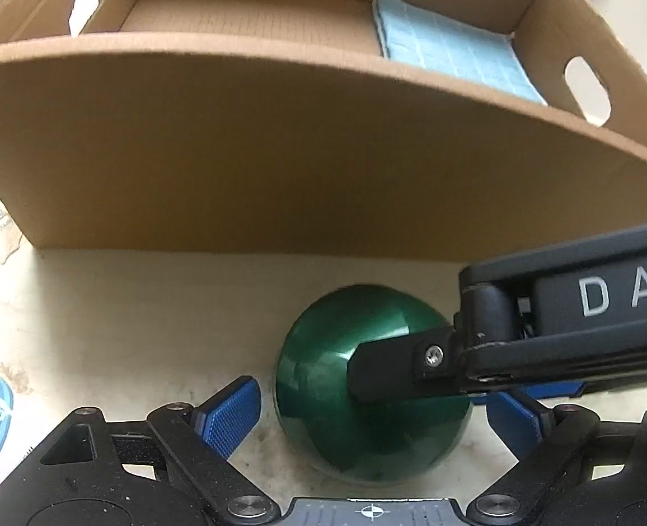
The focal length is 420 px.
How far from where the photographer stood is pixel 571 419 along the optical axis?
0.274 ft

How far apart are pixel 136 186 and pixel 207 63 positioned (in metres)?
0.067

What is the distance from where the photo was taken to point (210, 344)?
7.33 inches

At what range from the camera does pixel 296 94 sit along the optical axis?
11.2 cm

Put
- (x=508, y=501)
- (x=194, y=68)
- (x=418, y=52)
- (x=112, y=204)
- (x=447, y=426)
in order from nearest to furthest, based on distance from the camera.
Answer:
(x=508, y=501) → (x=194, y=68) → (x=447, y=426) → (x=112, y=204) → (x=418, y=52)

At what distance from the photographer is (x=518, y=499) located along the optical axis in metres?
0.058

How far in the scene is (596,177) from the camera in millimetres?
145

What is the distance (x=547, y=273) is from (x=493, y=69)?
309 millimetres

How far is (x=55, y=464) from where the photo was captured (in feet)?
0.242

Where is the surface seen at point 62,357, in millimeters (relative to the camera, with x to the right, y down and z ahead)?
(-125, 41, 166)

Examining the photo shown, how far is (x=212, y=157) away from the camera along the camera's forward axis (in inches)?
5.36

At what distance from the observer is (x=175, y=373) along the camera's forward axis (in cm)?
17.7

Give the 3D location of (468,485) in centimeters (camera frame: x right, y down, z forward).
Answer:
(7.0, 11.0, 17.7)

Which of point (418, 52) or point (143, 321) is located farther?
point (418, 52)

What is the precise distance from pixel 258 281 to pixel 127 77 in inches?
4.81

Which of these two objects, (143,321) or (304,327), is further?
(143,321)

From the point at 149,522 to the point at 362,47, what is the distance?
0.322 metres

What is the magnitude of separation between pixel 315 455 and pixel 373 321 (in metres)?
0.048

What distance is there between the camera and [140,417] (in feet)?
0.540

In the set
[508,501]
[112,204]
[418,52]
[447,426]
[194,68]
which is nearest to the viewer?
[508,501]

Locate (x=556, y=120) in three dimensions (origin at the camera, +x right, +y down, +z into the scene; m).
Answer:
(0.078, -0.051, 0.121)

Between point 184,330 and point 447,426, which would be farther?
point 184,330

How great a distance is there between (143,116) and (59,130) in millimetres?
31
